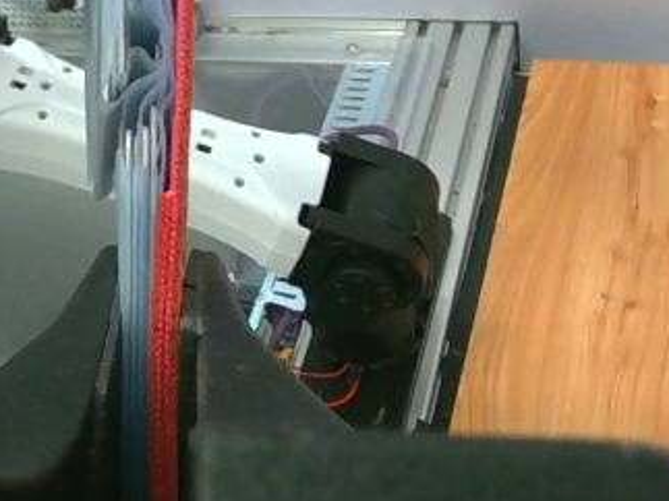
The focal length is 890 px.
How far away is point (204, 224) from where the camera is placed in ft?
1.552

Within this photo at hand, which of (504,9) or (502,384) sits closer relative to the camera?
(502,384)

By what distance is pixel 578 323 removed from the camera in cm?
57.0

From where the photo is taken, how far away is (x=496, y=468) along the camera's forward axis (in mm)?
35

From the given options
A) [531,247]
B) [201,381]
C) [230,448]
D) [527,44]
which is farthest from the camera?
[527,44]

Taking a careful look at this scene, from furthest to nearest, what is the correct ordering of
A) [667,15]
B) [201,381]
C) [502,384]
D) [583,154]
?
[667,15] → [583,154] → [502,384] → [201,381]

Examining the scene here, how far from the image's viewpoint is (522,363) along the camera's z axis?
0.561 metres

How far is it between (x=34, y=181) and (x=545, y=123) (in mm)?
413

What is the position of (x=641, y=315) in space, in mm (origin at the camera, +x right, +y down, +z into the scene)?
(179, 37, 567)

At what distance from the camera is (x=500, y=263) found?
0.605 meters

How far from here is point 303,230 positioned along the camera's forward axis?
18.00 inches

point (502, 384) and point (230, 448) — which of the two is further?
point (502, 384)

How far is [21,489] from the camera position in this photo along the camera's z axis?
0.141 ft

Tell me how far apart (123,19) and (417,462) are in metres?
0.085

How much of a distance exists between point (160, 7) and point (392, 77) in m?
0.636

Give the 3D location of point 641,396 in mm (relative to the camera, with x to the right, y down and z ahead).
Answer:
(168, 79, 537)

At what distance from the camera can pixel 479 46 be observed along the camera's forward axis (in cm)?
73.4

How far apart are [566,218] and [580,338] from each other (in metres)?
0.091

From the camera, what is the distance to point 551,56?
755mm

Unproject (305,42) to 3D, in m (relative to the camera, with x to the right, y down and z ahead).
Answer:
(-0.026, -0.181, 0.767)

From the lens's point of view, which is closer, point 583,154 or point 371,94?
point 583,154

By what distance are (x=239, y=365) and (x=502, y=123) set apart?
628mm

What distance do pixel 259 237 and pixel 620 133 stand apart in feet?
1.026
